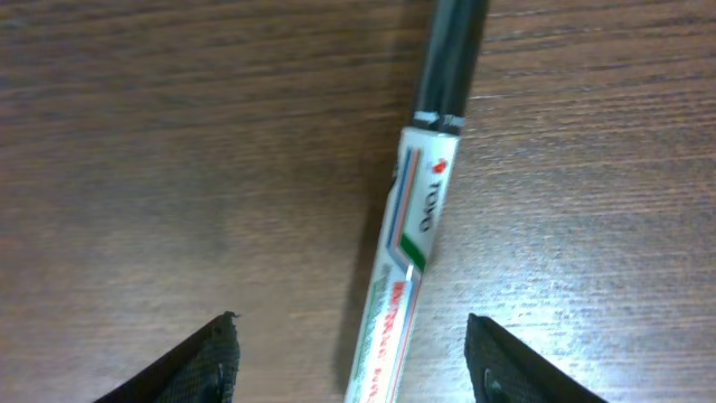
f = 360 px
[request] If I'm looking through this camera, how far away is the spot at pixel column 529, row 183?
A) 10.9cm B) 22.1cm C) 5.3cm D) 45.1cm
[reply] A)
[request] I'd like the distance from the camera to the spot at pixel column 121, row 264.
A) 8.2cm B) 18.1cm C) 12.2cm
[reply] C)
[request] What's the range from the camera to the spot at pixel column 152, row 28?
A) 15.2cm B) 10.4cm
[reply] B)
